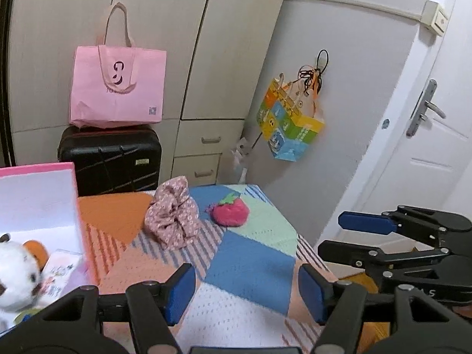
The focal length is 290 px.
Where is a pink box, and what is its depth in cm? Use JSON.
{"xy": [29, 202], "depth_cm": 30.3}
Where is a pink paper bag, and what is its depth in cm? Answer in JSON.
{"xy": [116, 83], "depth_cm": 79.0}
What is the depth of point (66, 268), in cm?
28.8
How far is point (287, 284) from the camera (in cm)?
40.6
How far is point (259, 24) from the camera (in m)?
1.028
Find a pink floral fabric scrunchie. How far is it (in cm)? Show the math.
Position in the image: (171, 216)
Endpoints: (159, 186), (183, 247)
Apparent size = √((183 − 159)² + (247 − 186)²) = 66 px
True size ≈ 9.9 cm
Depth = focal length × true size ÷ apparent size = 290 × 9.9 ÷ 66 = 43.5 cm
